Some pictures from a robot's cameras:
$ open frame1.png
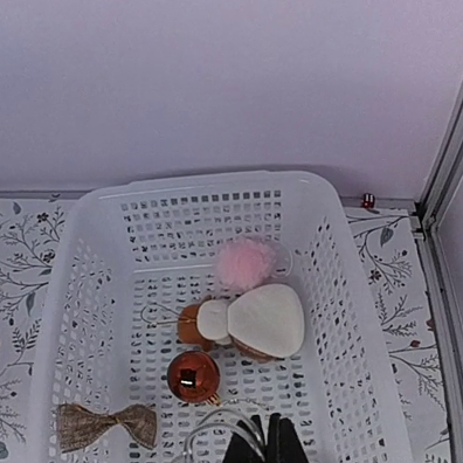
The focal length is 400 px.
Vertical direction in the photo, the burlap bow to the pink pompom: up.
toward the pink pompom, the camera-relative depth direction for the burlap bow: farther
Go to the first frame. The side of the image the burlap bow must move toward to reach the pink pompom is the right.
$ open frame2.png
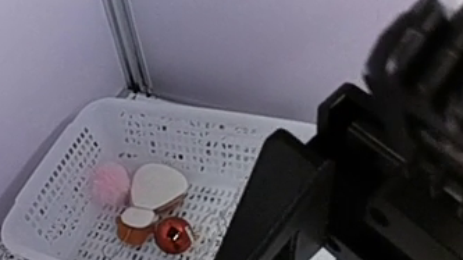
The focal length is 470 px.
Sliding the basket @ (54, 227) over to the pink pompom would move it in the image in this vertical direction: up.
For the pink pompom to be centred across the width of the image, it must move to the right.
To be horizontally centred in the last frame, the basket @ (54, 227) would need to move right.
